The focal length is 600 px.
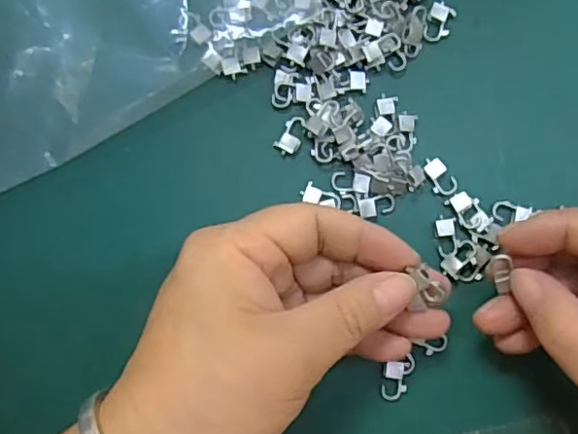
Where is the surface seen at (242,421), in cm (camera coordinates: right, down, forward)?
(-1.4, 6.1, 18.0)

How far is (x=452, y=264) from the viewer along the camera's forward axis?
0.25 metres

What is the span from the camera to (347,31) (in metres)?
0.26

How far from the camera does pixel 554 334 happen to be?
0.634ft

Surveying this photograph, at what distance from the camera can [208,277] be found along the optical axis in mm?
192

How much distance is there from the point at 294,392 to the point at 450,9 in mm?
177

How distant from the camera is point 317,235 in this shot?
0.21m

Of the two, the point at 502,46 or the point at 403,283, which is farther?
the point at 502,46

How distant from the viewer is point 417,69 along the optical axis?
26.2 centimetres

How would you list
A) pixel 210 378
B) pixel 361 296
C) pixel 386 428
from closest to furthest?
pixel 210 378, pixel 361 296, pixel 386 428

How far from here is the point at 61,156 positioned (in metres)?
0.26

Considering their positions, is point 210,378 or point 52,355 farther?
point 52,355

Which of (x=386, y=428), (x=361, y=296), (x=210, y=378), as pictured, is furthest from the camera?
(x=386, y=428)

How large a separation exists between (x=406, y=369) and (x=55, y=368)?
0.15m

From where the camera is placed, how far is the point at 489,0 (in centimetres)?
26.5

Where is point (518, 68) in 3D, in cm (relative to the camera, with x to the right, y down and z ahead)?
(10.3, -6.7, 26.4)

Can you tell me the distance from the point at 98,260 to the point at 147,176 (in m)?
0.04

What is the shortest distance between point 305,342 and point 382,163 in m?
0.10

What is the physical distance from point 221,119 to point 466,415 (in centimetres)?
16.5

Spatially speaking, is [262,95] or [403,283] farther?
[262,95]

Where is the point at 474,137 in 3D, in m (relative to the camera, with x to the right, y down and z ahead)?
(0.081, -0.035, 0.257)

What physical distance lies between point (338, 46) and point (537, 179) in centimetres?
10.4

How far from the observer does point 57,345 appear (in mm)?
268
